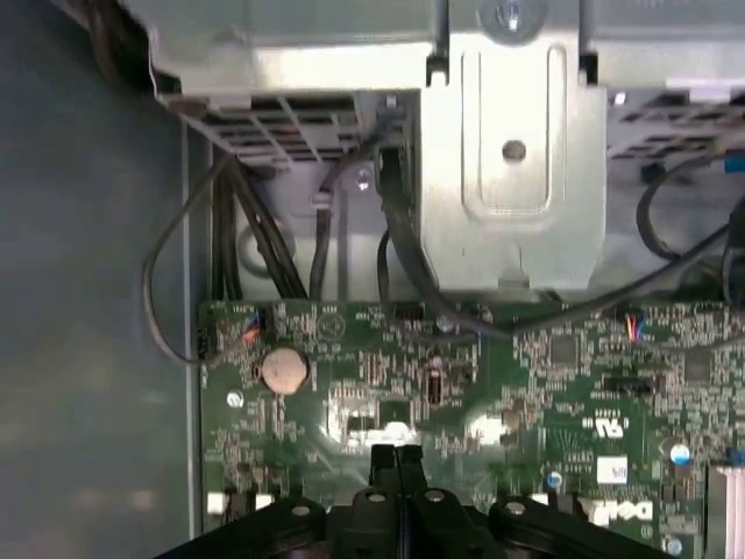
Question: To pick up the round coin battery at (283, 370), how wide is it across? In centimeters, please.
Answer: 2.0 cm, roughly.

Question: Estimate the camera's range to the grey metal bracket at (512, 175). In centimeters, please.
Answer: About 12.0 cm from the camera.

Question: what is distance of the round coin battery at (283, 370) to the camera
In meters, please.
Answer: 0.201 m, roughly.

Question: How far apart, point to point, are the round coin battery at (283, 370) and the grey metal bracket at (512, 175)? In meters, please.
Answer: I'd say 0.129 m.

